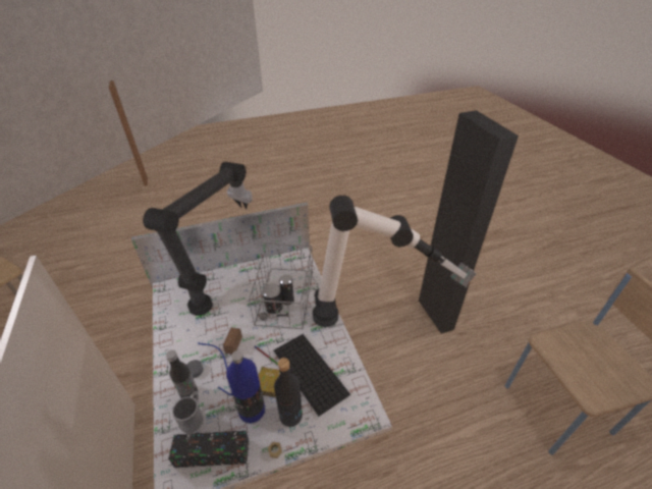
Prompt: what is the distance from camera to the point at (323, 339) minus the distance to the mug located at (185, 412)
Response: That's about 0.22 metres.

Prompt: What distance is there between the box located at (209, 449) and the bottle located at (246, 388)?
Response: About 0.21 metres apart.

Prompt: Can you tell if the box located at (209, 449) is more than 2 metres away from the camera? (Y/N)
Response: N

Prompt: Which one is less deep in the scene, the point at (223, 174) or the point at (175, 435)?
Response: The point at (175, 435) is closest.

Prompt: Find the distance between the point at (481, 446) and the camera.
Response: It's 2.03 metres away.

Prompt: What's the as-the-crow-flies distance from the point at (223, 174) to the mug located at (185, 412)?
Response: 0.84 metres or so.

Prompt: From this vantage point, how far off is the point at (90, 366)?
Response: That's 1.74 metres.

